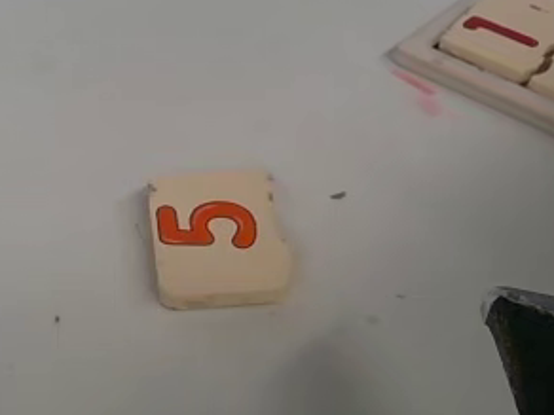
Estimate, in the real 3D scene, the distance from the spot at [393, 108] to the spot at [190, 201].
7.0 centimeters
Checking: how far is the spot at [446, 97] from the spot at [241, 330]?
10.2 centimeters
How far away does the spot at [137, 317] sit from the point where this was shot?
14.3 centimeters
